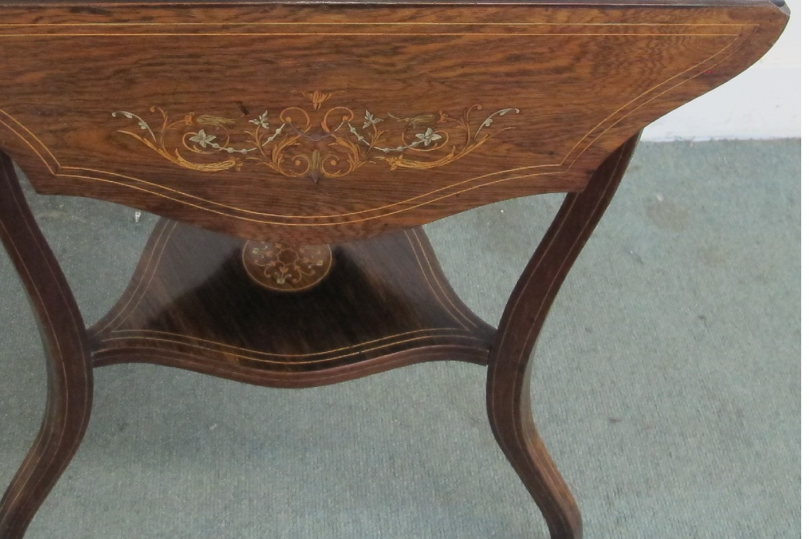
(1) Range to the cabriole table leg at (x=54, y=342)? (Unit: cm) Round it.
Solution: Approximately 109 cm
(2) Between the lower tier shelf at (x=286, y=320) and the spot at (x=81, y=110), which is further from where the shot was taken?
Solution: The lower tier shelf at (x=286, y=320)
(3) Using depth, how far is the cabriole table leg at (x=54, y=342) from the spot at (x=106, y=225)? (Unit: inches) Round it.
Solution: Approximately 17 in
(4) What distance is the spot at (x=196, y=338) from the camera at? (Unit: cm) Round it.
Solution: Approximately 116 cm
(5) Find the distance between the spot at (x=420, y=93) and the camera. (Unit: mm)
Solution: Approximately 906 mm
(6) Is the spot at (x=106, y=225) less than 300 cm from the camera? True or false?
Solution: True
